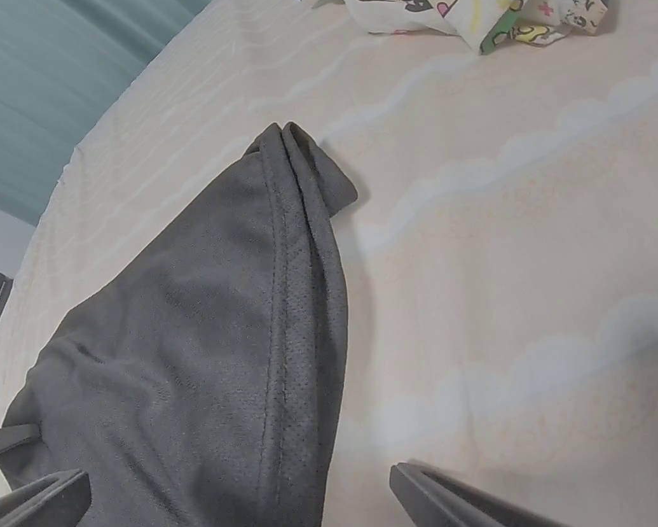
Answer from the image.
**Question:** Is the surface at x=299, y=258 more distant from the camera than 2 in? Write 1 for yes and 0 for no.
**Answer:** 1

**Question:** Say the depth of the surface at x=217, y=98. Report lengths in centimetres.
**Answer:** Maybe 33.5 cm.

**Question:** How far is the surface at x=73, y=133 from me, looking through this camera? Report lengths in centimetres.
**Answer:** Roughly 144.7 cm.

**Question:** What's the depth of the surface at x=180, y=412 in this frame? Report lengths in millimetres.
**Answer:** Somewhere near 132 mm.

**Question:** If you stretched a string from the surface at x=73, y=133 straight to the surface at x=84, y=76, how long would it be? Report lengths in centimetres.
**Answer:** They're about 39.5 cm apart.

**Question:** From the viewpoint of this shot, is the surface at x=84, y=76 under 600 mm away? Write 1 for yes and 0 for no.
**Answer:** 0

